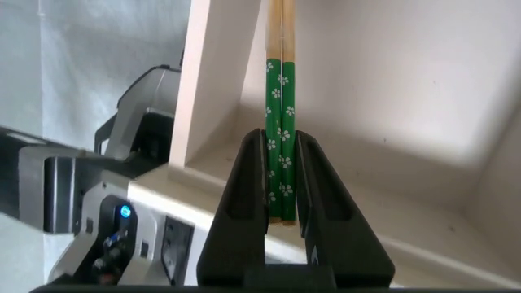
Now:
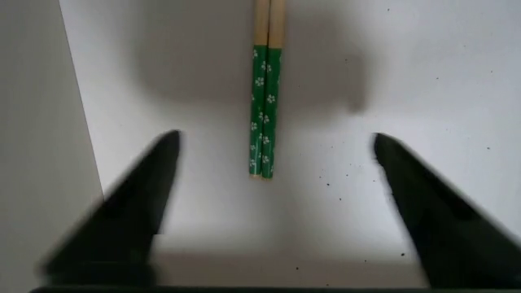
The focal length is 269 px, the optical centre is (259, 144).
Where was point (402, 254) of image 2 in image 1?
[383, 139]
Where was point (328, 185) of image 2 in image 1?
[351, 87]
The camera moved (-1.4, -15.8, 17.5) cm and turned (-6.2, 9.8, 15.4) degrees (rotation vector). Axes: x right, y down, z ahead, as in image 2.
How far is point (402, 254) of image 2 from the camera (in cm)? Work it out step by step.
Match in image 1: (383, 139)
Lens distortion: small
With the camera's turn undone = (383, 139) rotated by (6.2, -9.8, -15.4) degrees = (323, 86)
Parallax in y = 86 - 254 = -168 px
Pixels from centre = 86 - 144 = -58 px
Depth = (focal length · move down - pixels from centre · move ahead) / parallax = (269 · (-15.8) - (-58) · 17.5) / (-168) = (-4250.2 - (-1015)) / (-168) = -3235.2 / (-168) = 19.3 cm
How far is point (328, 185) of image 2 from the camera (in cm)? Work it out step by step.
Match in image 1: (351, 87)
Lens distortion: small
With the camera's turn undone = (351, 87) rotated by (6.2, -9.8, -15.4) degrees = (283, 42)
Parallax in y = 42 - 185 = -143 px
Pixels from centre = 42 - 144 = -102 px
Depth = (focal length · move down - pixels from centre · move ahead) / parallax = (269 · (-15.8) - (-102) · 17.5) / (-143) = (-4250.2 - (-1785)) / (-143) = -2465.2 / (-143) = 17.2 cm
